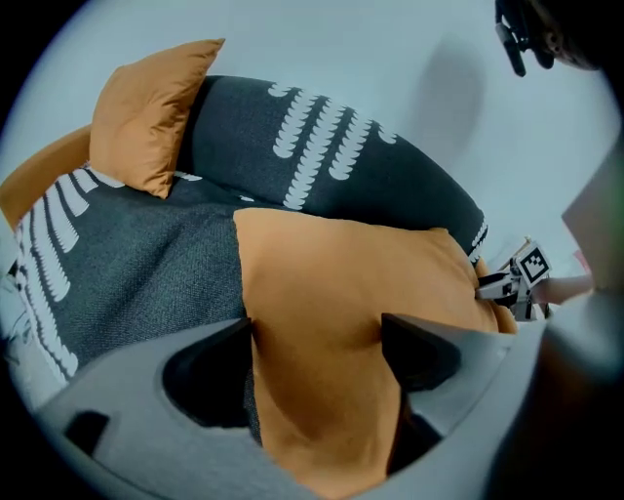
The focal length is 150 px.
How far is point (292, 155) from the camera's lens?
282 millimetres

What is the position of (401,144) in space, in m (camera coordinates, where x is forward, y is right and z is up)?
(0.253, 0.188, 0.223)

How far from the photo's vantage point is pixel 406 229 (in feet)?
1.11

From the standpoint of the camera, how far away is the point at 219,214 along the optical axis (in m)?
0.24

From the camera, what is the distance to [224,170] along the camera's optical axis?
30.6cm

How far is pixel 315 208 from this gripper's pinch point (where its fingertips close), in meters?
0.27

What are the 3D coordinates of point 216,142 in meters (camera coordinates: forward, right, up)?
(0.268, -0.233, 0.249)

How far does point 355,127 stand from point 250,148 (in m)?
0.23

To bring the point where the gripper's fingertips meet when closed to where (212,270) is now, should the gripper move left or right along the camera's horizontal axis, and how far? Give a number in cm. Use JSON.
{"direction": "left", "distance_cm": 14.5}

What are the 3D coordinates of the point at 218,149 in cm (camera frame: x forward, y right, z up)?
(27.8, -23.0, 23.2)

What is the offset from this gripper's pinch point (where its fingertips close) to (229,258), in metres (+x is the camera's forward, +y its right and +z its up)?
(0.082, -0.129, 0.037)

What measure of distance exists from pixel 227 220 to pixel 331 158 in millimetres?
236

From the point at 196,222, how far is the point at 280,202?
7.31 inches

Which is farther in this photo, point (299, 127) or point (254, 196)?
point (254, 196)

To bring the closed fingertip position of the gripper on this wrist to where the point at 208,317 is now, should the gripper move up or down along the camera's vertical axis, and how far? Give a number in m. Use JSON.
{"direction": "down", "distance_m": 0.030}

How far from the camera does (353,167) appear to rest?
0.28 m

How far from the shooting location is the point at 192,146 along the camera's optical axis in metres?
0.27

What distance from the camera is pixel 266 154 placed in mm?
285

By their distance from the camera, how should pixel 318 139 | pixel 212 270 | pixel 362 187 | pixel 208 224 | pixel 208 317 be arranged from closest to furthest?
pixel 208 317 < pixel 212 270 < pixel 208 224 < pixel 318 139 < pixel 362 187

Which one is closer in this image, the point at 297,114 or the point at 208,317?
the point at 208,317

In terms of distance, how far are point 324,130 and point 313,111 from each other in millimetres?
45

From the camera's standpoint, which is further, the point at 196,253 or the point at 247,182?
the point at 247,182

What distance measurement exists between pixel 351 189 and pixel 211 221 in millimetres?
288

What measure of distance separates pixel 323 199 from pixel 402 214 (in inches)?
7.74

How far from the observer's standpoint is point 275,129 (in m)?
0.25

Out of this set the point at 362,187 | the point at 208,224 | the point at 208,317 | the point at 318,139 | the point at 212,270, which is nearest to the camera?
the point at 208,317

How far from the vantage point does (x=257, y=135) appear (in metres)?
0.26
